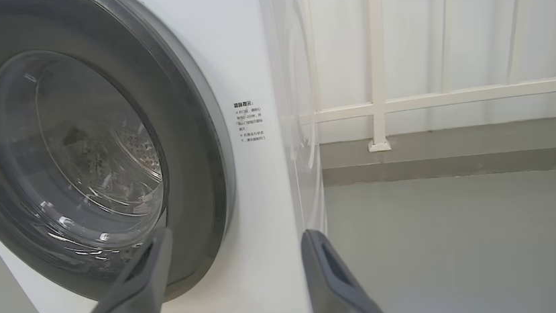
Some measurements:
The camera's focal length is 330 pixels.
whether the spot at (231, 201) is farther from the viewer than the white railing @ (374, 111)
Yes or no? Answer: no
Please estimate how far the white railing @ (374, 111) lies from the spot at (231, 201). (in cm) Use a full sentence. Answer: The straight-line distance between the white railing @ (374, 111) and the spot at (231, 201) is 82.2 centimetres.
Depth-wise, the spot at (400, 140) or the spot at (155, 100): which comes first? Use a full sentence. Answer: Between the spot at (400, 140) and the spot at (155, 100), the lens is nearest to the spot at (155, 100).
